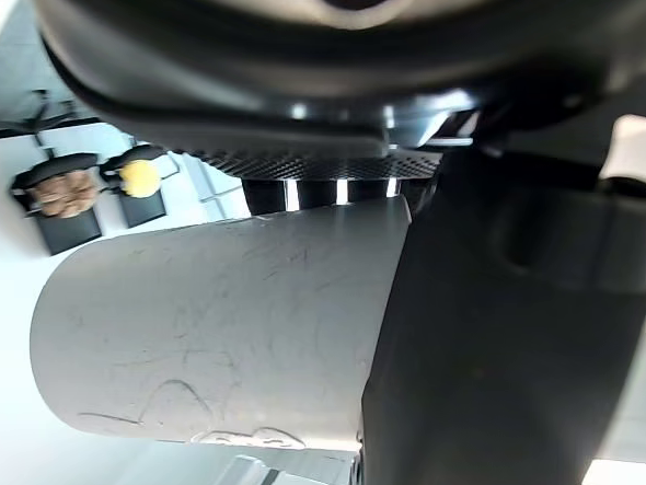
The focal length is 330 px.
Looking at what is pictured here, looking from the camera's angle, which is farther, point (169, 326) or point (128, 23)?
point (169, 326)

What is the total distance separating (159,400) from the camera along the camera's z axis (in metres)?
0.077

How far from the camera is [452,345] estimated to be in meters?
0.049

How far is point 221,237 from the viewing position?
0.081 meters

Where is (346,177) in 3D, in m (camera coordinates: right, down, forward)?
(0.006, -0.016, 0.081)

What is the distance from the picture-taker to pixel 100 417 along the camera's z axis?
0.084 meters

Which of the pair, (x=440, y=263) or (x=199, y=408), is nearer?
(x=440, y=263)

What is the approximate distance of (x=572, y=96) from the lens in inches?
1.68

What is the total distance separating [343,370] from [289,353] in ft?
0.039

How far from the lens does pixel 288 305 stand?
6.9 centimetres

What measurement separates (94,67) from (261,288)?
0.152ft

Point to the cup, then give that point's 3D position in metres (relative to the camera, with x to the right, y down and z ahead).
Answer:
(212, 333), at (-0.025, 0.021, 0.072)

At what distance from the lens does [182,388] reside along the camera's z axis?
0.074 meters

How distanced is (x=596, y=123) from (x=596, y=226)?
14mm

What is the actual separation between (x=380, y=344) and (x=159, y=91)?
0.055 metres

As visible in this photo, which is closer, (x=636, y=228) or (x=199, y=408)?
(x=636, y=228)

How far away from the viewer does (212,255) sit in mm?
78

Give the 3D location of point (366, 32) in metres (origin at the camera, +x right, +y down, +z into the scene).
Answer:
(0.005, -0.025, 0.041)
